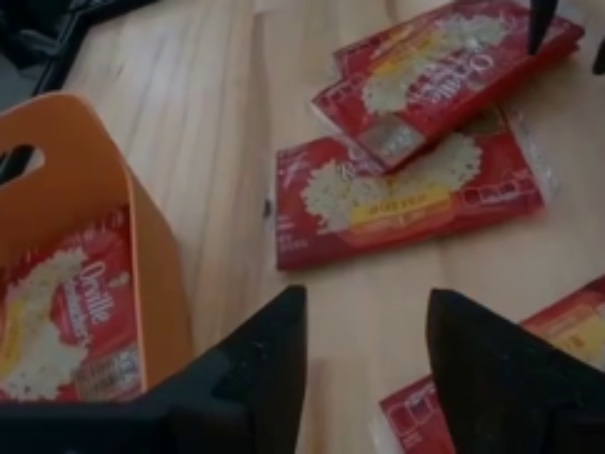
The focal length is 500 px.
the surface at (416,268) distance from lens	10.9 inches
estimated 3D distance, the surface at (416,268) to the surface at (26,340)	9.6 inches
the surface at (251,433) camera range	2.3 inches
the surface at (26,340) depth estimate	12.5 inches
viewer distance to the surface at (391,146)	12.3 inches
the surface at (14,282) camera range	14.3 inches
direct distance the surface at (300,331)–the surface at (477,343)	1.2 inches
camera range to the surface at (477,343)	3.0 inches
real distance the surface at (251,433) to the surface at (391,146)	10.7 inches
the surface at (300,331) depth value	3.5 inches
